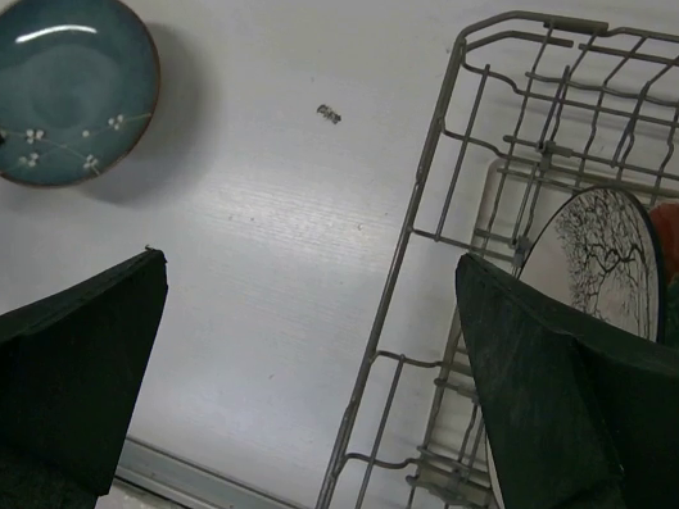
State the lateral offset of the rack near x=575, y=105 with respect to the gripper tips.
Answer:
right: 21.2cm
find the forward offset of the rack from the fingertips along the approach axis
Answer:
25.2cm
